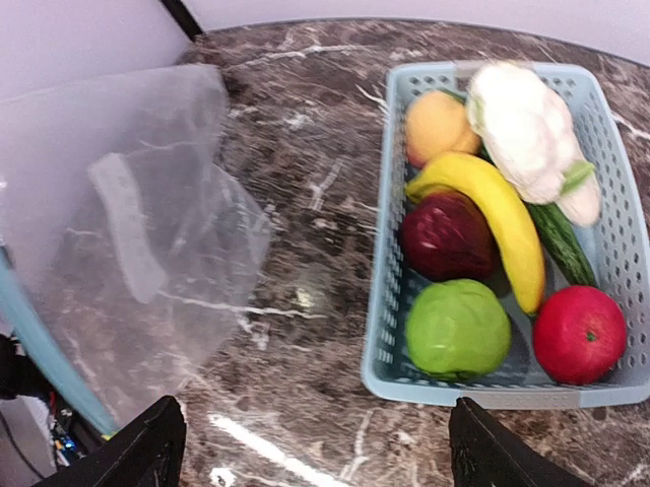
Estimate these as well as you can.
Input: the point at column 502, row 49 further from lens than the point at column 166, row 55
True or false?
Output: False
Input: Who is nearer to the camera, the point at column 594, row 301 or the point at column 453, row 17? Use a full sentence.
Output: Checking the point at column 594, row 301 against the point at column 453, row 17, the one with less depth is the point at column 594, row 301.
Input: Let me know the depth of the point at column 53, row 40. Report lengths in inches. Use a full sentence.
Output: The camera sees the point at column 53, row 40 at a depth of 17.3 in.
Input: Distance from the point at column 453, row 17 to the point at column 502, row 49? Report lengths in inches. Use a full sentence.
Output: The estimated distance from the point at column 453, row 17 to the point at column 502, row 49 is 4.1 in.
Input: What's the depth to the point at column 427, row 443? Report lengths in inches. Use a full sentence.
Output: Seen from the camera, the point at column 427, row 443 lies at a depth of 9.7 in.
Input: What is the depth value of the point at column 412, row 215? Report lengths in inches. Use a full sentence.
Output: Along the camera's viewing axis, the point at column 412, row 215 is 10.3 in out.
